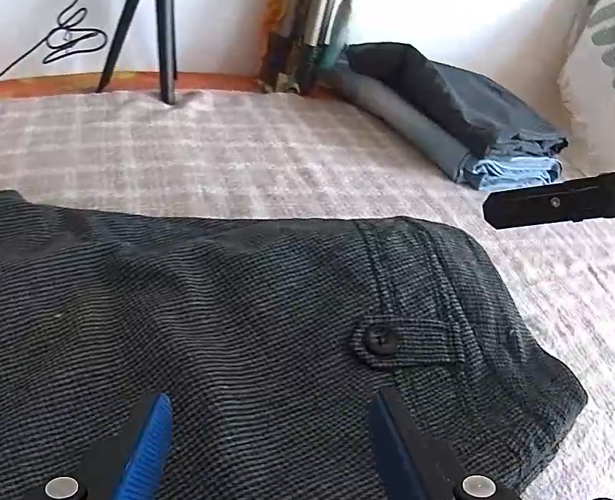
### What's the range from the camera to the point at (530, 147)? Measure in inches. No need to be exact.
Roughly 19 in.

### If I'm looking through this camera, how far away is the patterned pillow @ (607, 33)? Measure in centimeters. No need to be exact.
I'd say 60 cm.

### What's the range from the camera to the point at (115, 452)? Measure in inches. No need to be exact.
3 in or so.

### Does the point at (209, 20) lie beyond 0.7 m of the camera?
No.

